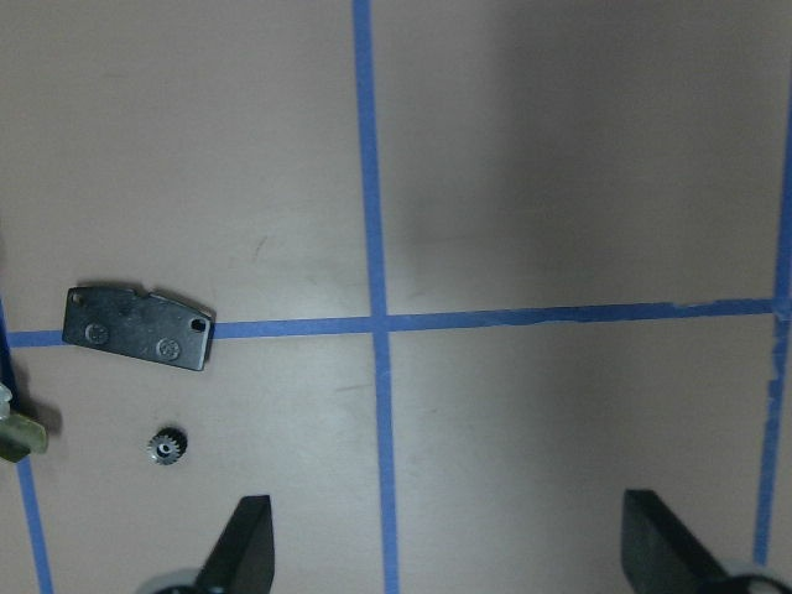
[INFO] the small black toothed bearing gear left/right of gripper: left
